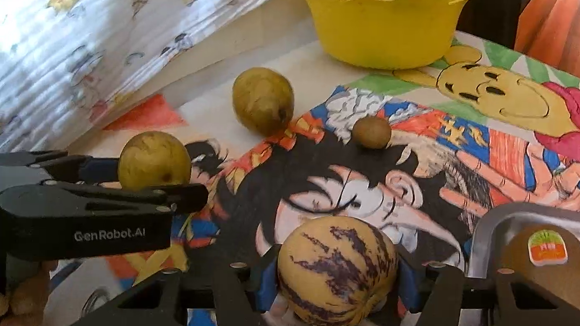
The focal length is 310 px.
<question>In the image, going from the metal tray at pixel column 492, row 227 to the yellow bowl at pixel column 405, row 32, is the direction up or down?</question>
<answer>Up</answer>
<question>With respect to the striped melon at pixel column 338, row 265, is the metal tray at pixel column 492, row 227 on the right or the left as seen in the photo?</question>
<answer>Right</answer>
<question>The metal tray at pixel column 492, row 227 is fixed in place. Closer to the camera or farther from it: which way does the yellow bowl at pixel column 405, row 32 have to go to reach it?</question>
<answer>Closer</answer>
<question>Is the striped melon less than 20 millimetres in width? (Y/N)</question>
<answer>N</answer>
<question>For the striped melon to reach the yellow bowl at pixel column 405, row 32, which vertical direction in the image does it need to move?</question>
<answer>Up</answer>
